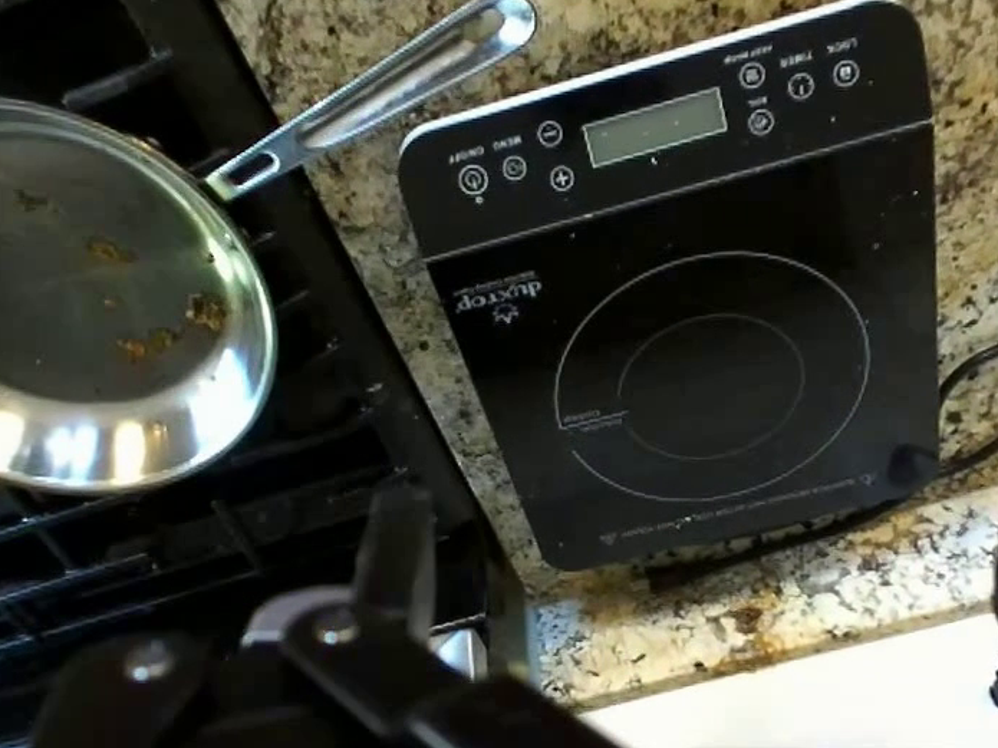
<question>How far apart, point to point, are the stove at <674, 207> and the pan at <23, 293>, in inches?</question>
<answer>approx. 15.4 in</answer>
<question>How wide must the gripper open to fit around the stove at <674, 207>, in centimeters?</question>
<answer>approx. 28.9 cm</answer>
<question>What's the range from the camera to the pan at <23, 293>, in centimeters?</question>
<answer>approx. 63.8 cm</answer>
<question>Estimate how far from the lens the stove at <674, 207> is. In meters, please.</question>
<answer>approx. 0.598 m</answer>
